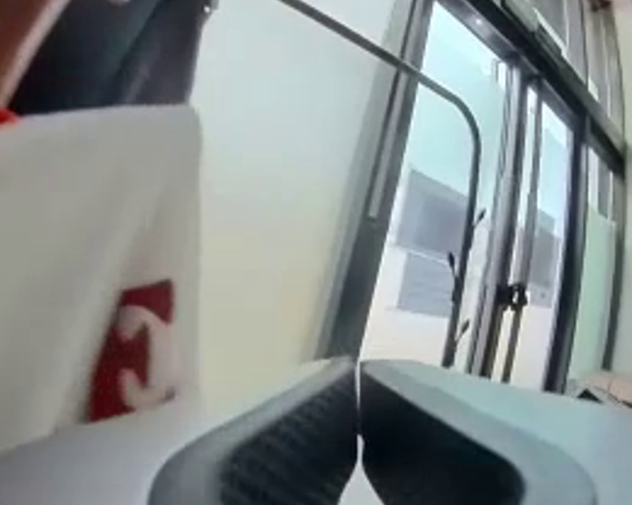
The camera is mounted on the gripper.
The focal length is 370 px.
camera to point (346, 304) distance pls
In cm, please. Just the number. 110.5
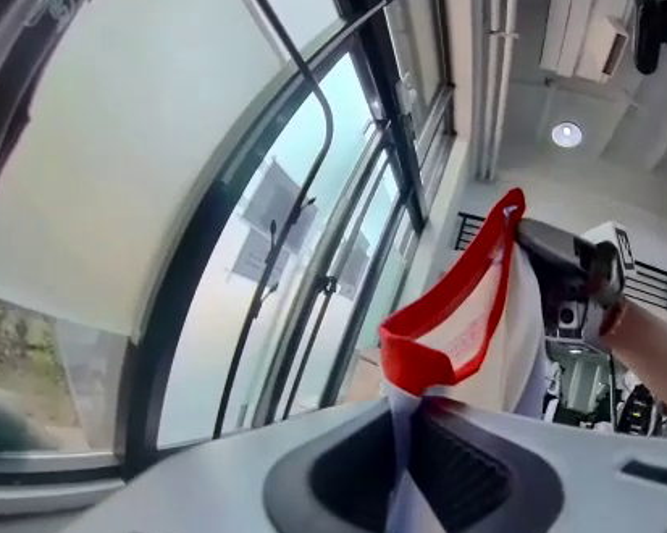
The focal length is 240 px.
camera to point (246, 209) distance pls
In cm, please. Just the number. 105.1
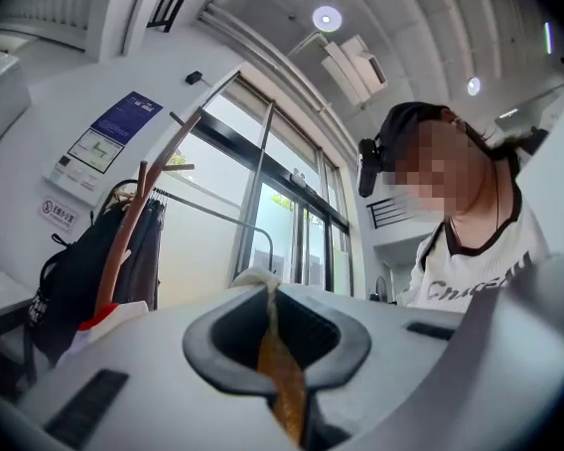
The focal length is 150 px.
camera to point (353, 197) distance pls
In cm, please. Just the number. 343.5
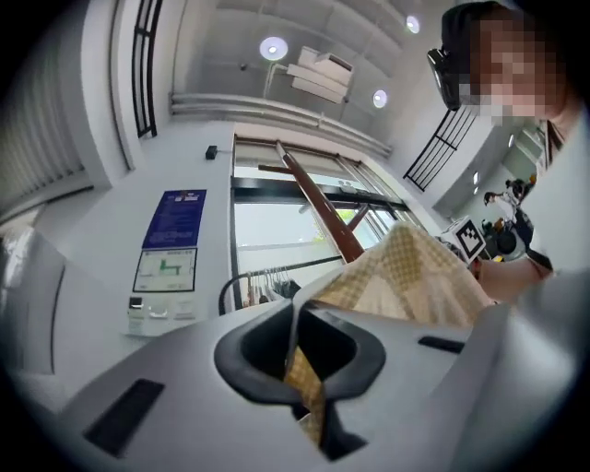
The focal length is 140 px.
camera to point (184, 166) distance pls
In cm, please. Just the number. 94.4
